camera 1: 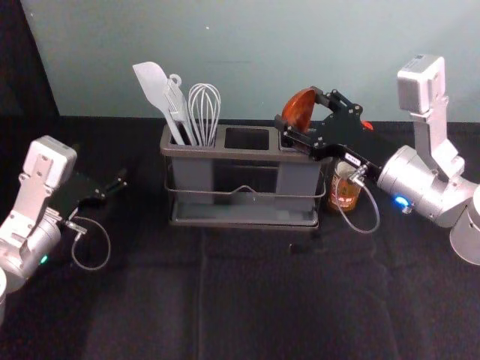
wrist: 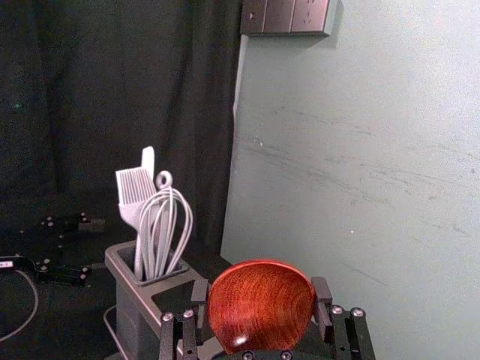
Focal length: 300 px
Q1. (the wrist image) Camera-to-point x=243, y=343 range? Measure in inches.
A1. 6.2

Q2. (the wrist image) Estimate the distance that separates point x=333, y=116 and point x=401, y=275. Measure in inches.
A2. 15.5

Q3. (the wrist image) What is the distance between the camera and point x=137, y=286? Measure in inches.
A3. 9.8

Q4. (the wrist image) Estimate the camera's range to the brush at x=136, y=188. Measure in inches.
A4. 10.7

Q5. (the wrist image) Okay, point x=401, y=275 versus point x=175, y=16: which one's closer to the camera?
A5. point x=401, y=275

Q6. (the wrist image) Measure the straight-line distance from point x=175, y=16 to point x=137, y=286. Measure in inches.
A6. 28.5

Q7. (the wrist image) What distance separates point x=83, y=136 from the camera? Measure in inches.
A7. 29.5

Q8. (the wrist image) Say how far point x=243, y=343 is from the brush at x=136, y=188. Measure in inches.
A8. 6.7

